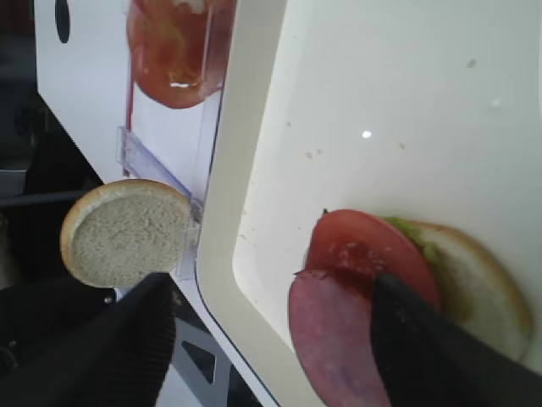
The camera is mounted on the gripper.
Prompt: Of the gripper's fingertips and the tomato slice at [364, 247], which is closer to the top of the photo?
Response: the tomato slice at [364, 247]

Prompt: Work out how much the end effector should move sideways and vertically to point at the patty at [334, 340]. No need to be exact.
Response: right by 2 cm, then down by 3 cm

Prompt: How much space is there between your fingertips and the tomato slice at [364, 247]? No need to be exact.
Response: about 5 cm

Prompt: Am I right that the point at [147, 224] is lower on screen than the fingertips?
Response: no

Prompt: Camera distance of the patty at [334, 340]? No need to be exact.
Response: about 15 cm

